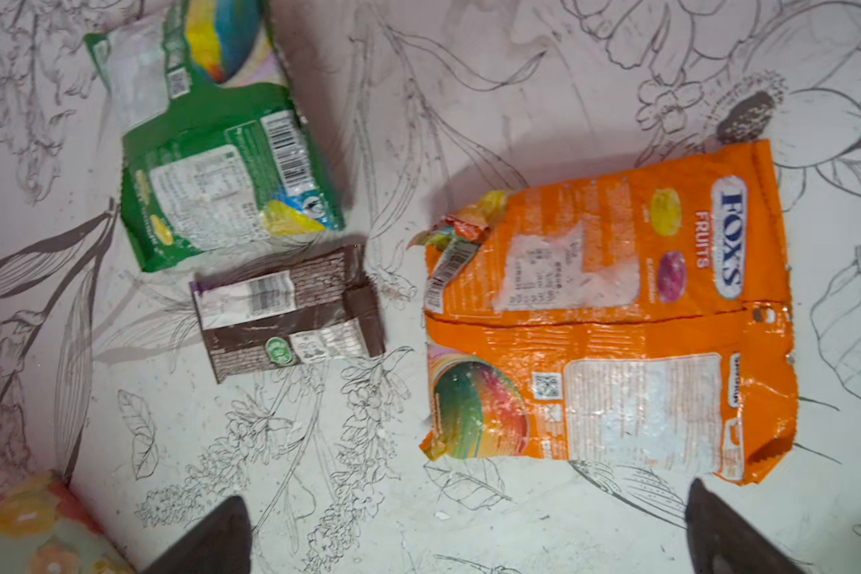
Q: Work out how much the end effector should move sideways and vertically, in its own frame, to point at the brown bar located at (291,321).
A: To center the brown bar located at (291,321) on the tool axis, the gripper moves 9.3 centimetres left and 4.3 centimetres down.
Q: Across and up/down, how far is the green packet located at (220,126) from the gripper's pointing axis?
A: The in-plane displacement from the gripper axis to the green packet located at (220,126) amounts to 11.8 centimetres left and 4.9 centimetres up.
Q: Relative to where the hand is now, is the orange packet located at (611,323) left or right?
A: From what I can see, right.
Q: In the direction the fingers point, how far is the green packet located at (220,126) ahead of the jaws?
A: Still 16.2 centimetres.
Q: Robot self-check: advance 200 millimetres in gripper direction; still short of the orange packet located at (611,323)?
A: nope
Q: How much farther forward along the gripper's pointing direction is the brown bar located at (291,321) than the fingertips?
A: Still 14.1 centimetres.
